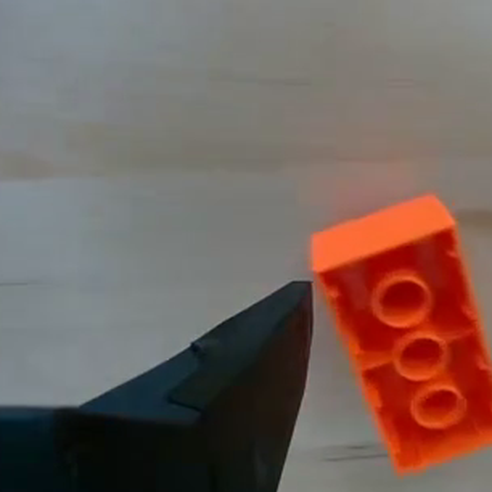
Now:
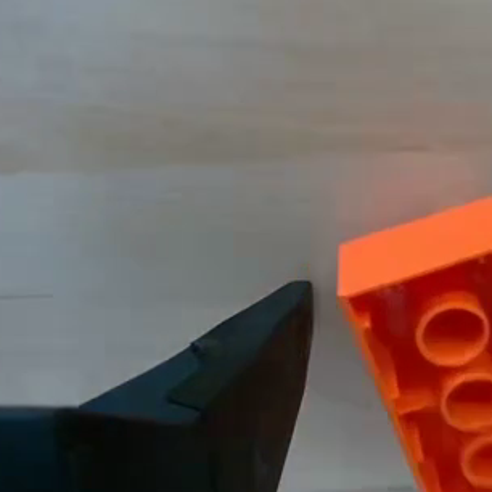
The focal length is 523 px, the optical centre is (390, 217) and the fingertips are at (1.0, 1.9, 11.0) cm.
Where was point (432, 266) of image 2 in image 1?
[385, 247]
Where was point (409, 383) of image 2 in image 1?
[369, 343]
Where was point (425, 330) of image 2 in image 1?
[380, 299]
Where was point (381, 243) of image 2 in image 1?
[340, 234]
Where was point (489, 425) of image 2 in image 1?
[433, 375]
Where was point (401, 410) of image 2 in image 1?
[363, 367]
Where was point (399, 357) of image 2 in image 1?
[360, 321]
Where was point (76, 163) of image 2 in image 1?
[83, 170]
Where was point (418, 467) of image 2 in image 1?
[378, 412]
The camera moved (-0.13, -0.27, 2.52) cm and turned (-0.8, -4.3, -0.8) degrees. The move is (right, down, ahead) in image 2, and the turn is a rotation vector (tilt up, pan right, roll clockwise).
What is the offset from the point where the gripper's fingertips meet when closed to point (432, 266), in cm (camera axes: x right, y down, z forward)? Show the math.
In image 1: (385, 247)
Lens distortion: small
With the camera's turn undone = (385, 247) rotated by (0.8, 4.3, 0.8) degrees = (424, 240)
Shift in y = 240 - 266 = -26 px
Pixels from centre = 240 - 217 = 23 px
Depth = (focal length * move down - pixels from centre * move ahead) / shift = (523 * (-0.27) - 23 * 2.52) / (-26) = (-141.21 - 57.96) / (-26) = -199.17 / (-26) = 7.7 cm
Right of the camera = (x - centre x) * depth / focal length = (432 - 390) * 7.7 / 523 = 0.6 cm
Down from the camera = (y - centre y) * depth / focal length = (266 - 217) * 7.7 / 523 = 0.7 cm
Offset = (right, down, depth) - fingertips = (0.6, 0.7, 7.7) - (1.0, 1.9, 11.0) = (-0.4, -1.2, -3.3) cm
Is that point where the fingertips would close? no
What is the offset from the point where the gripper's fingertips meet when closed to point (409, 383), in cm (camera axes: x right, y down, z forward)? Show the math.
In image 1: (369, 343)
Lens distortion: small
With the camera's turn undone = (369, 343) rotated by (0.8, 4.3, 0.8) degrees = (407, 335)
Shift in y = 335 - 383 = -48 px
Pixels from centre = 335 - 217 = 118 px
Depth = (focal length * move down - pixels from centre * move ahead) / shift = (523 * (-0.27) - 118 * 2.52) / (-48) = (-141.21 - 297.36) / (-48) = -438.57 / (-48) = 9.1 cm
Right of the camera = (x - centre x) * depth / focal length = (409 - 390) * 9.1 / 523 = 0.3 cm
Down from the camera = (y - centre y) * depth / focal length = (383 - 217) * 9.1 / 523 = 2.9 cm
Offset = (right, down, depth) - fingertips = (0.3, 2.9, 9.1) - (1.0, 1.9, 11.0) = (-0.7, 1.0, -1.9) cm
Is that point where the fingertips would close? yes
